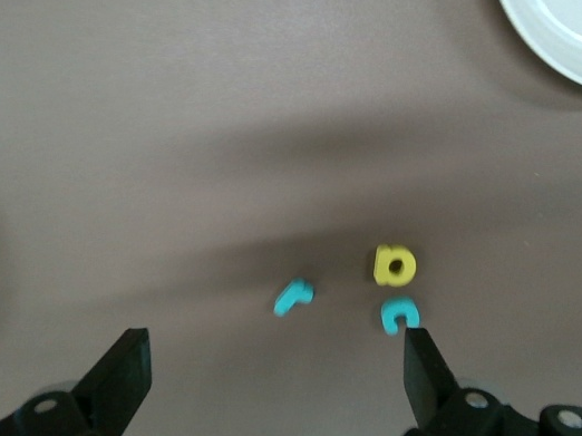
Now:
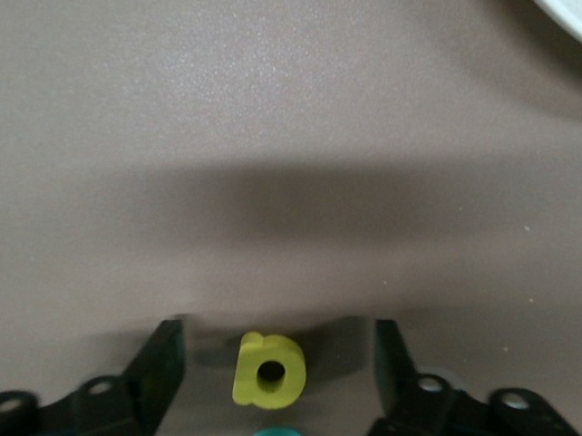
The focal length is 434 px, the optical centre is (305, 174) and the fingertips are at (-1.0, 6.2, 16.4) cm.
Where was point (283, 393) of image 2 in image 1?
[404, 276]
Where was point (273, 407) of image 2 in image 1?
[399, 285]
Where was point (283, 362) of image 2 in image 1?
[402, 259]
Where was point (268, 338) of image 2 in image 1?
[392, 246]
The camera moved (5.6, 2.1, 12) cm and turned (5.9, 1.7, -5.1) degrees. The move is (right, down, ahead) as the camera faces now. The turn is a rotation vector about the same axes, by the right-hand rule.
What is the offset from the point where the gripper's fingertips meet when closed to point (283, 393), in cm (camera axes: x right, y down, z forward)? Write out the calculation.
Same point in image 1: (404, 276)
Lens distortion: small
Without the rotation = (404, 276) rotated by (-5.9, -1.7, 5.1) degrees = (382, 332)
Parallax in x = 382 - 283 = 99 px
Pixels from centre = 382 - 305 = 77 px
Depth = (focal length * move right - pixels from centre * move ahead) / parallax = (434 * 5.6 - 77 * 12) / 99 = (2430.4 - 924) / 99 = 1506.4 / 99 = 15.2 cm
Right of the camera = (x - centre x) * depth / focal length = (283 - 305) * 15.2 / 434 = -0.8 cm
Down from the camera = (y - centre y) * depth / focal length = (393 - 174) * 15.2 / 434 = 7.7 cm
From the fingertips = (right, down, depth) - fingertips = (-0.8, 7.7, 15.2) - (-1.0, 6.2, 16.4) = (0.2, 1.5, -1.2) cm
Would closing now pinch that exact spot? maybe
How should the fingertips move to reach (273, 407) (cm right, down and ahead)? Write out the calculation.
Same point in image 1: (399, 285)
Lens distortion: small
Without the rotation = (399, 285) rotated by (-5.9, -1.7, 5.1) degrees = (376, 341)
Parallax in x = 376 - 273 = 103 px
Pixels from centre = 376 - 305 = 71 px
Depth = (focal length * move right - pixels from centre * move ahead) / parallax = (434 * 5.6 - 71 * 12) / 103 = (2430.4 - 852) / 103 = 1578.4 / 103 = 15.3 cm
Right of the camera = (x - centre x) * depth / focal length = (273 - 305) * 15.3 / 434 = -1.1 cm
Down from the camera = (y - centre y) * depth / focal length = (407 - 174) * 15.3 / 434 = 8.2 cm
From the fingertips = (right, down, depth) - fingertips = (-1.1, 8.2, 15.3) - (-1.0, 6.2, 16.4) = (-0.1, 2.0, -1.1) cm
Would closing now pinch that exact spot? no
